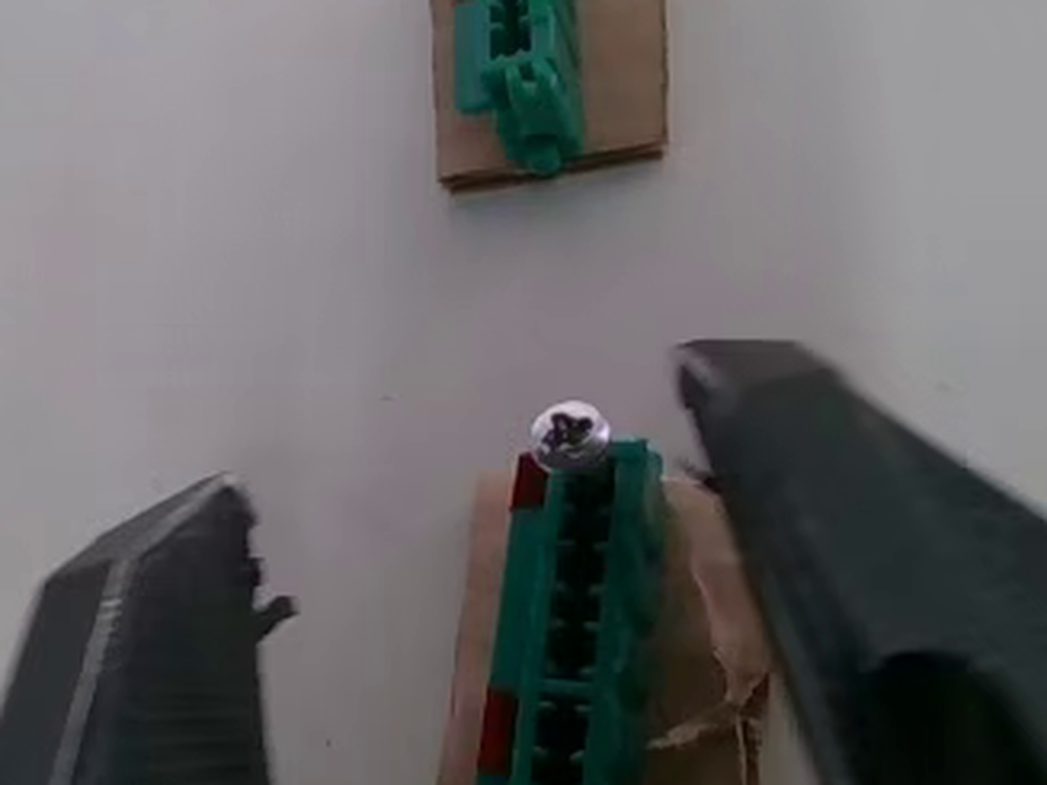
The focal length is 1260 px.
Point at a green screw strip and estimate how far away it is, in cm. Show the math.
Location: (561, 671)
Endpoints: (487, 697), (649, 716)
Span in pixels = √((649 − 487)² + (716 − 697)²) = 163 px
True span ≈ 1.4 cm
Distance = focal length × true span / span in pixels = 1260 × 1.4 / 163 = 10.8 cm
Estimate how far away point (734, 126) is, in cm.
13.4
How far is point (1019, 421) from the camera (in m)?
0.11
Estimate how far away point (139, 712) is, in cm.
7.2
